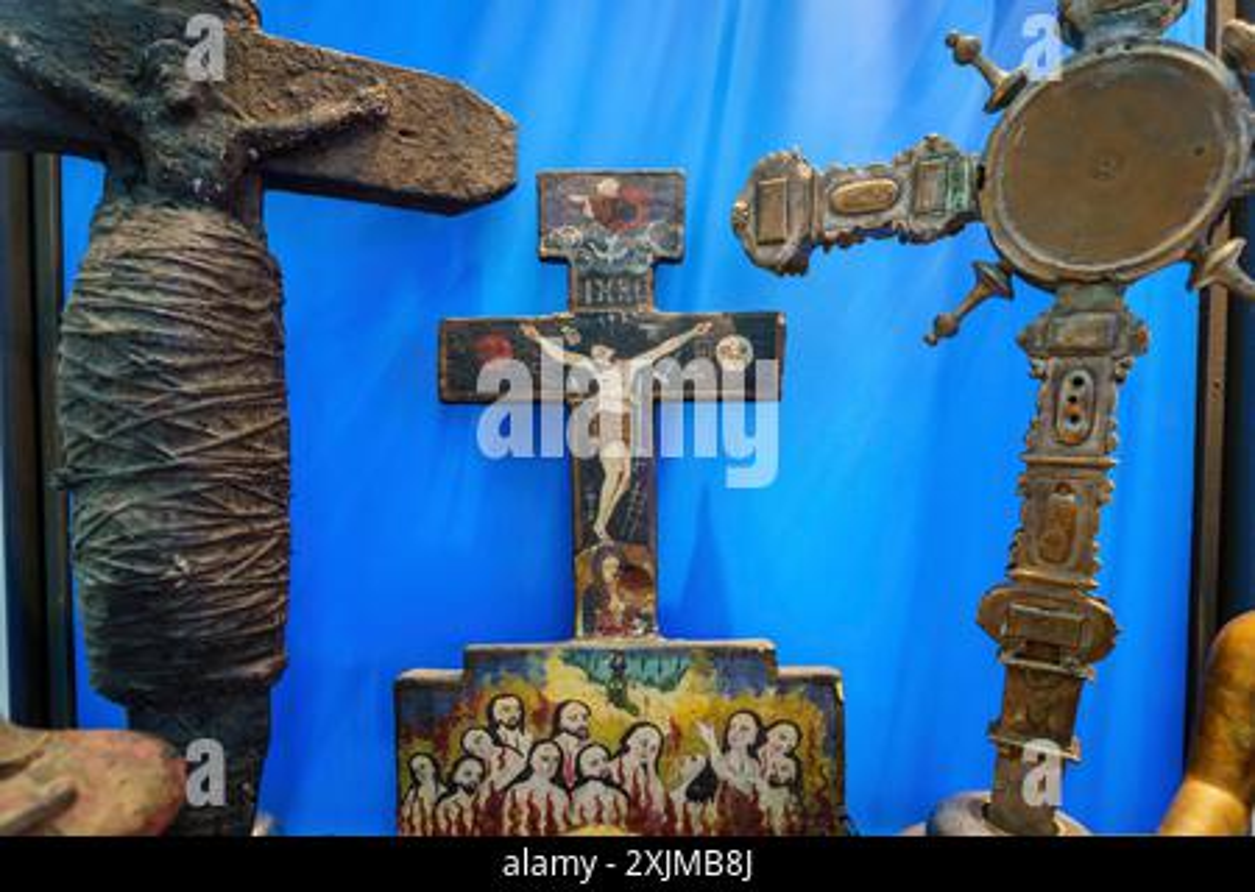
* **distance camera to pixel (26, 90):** 37.6 cm
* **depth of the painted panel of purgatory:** 45.4 cm
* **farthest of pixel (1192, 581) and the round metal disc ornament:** pixel (1192, 581)
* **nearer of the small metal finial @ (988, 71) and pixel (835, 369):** the small metal finial @ (988, 71)
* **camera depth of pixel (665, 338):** 47.7 cm
